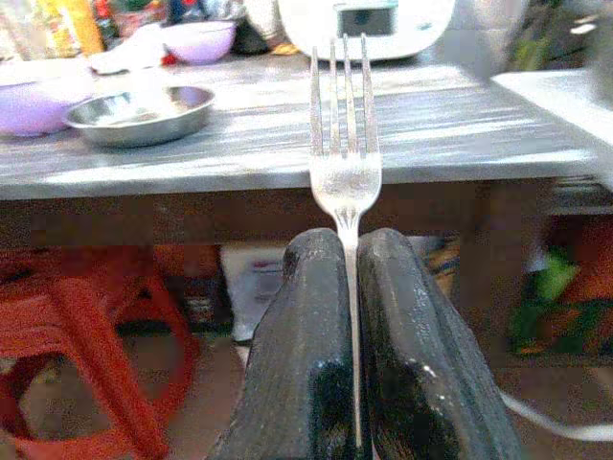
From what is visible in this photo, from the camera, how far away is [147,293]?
1026 millimetres

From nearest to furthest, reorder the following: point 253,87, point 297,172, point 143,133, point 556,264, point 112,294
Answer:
1. point 297,172
2. point 143,133
3. point 253,87
4. point 112,294
5. point 556,264

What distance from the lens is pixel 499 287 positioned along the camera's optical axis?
1.440ft

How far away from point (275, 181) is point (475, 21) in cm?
84.8

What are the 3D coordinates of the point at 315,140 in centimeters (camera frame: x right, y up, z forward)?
(0.4, 2.9, 13.4)

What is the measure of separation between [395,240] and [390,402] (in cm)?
3.6

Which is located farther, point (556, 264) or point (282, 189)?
point (556, 264)

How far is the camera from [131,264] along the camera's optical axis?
75.6 centimetres

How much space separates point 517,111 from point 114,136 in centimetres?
42.9

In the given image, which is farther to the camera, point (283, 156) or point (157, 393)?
point (157, 393)

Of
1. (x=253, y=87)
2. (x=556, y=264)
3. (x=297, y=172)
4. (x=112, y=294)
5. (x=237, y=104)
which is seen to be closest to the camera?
(x=297, y=172)

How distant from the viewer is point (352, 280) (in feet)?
0.327

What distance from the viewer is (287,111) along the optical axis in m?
0.481

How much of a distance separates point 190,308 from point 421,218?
872 millimetres

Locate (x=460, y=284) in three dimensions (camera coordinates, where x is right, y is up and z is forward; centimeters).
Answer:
(18.3, -7.0, 45.9)

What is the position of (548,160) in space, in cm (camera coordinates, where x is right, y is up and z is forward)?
(20.7, 5.4, 33.1)

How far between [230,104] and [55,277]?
429 millimetres

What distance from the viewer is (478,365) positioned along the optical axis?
6.2 centimetres

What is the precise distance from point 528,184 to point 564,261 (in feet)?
1.981

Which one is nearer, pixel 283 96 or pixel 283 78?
pixel 283 96

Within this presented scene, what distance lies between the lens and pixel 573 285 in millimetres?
838

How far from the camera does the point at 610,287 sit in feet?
2.714

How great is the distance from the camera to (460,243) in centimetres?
43.4
